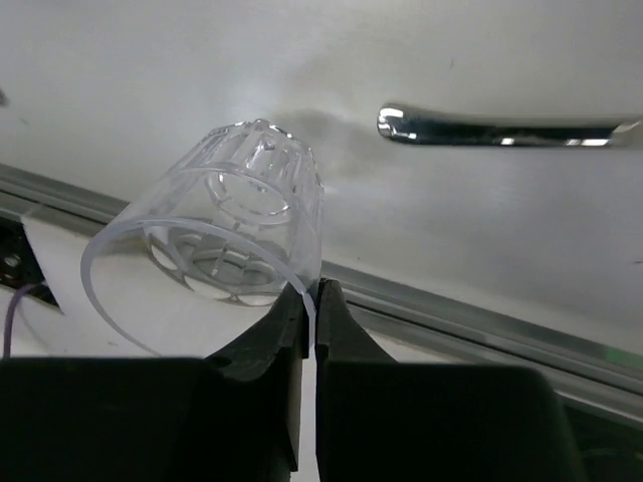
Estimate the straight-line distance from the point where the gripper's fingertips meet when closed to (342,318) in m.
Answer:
0.047

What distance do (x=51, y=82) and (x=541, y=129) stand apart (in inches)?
11.99

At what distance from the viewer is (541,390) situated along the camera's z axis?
0.105ft

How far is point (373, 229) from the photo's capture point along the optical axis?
0.247 m

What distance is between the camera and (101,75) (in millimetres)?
248

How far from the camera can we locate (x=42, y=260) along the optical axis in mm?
376

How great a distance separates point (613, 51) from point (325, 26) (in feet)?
0.419

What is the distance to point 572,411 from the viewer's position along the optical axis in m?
0.266

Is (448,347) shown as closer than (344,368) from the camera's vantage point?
No

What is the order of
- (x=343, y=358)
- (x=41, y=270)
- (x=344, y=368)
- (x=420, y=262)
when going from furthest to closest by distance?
(x=41, y=270)
(x=420, y=262)
(x=343, y=358)
(x=344, y=368)

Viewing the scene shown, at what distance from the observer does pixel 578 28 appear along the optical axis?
0.535ft

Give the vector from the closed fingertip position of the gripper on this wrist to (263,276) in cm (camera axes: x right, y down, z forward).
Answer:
(-2.4, -0.2, 2.9)

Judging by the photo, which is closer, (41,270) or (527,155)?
(527,155)

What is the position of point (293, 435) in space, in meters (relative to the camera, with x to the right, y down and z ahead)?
(-0.008, 0.042, 0.084)

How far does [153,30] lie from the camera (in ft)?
0.727

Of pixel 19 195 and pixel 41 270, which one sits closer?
pixel 19 195

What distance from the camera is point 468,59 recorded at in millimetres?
182

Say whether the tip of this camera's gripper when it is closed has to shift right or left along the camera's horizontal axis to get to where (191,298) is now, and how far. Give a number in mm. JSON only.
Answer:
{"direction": "left", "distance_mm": 56}

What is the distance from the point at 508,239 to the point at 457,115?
7.7cm

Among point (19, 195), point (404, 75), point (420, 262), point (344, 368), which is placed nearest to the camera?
point (344, 368)

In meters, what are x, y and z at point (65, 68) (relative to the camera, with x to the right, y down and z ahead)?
(-0.173, -0.111, 0.254)

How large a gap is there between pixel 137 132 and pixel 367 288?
0.189 metres

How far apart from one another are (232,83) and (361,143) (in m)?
0.081

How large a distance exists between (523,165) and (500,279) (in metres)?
0.074

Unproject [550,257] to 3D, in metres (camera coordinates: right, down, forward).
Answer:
(0.123, 0.011, 0.220)

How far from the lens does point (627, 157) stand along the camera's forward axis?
0.598ft

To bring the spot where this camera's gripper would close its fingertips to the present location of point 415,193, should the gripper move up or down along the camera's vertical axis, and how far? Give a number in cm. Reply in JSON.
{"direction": "up", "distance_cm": 4.5}
